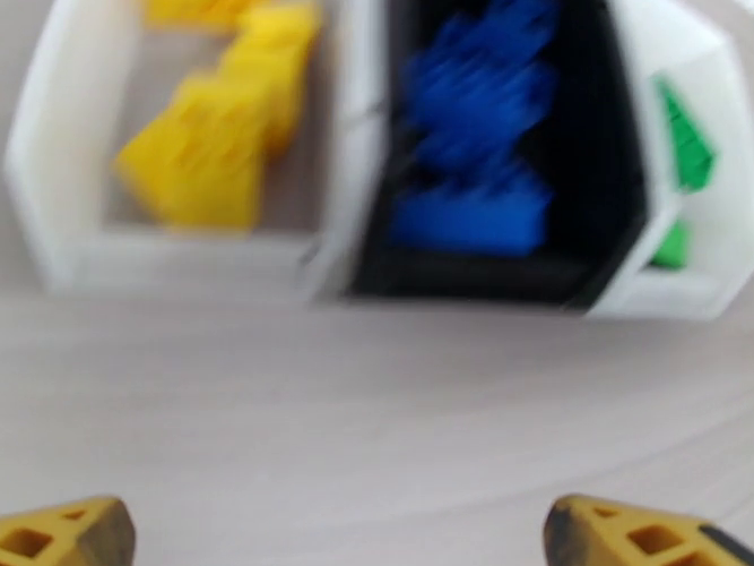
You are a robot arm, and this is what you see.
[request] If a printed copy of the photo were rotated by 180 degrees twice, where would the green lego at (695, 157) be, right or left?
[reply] right
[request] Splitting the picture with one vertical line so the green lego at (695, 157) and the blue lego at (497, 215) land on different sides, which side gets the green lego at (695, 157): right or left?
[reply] right
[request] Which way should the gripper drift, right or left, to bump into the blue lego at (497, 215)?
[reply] right
